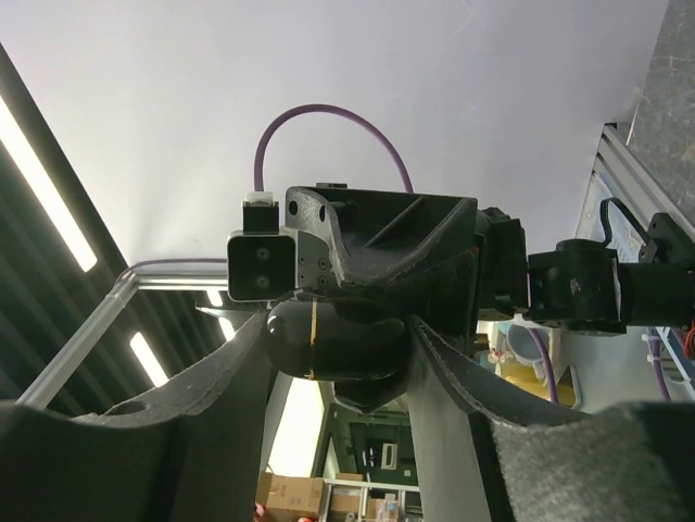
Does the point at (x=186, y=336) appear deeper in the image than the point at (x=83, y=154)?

Yes

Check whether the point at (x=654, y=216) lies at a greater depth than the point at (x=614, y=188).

No

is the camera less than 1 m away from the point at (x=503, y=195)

Yes

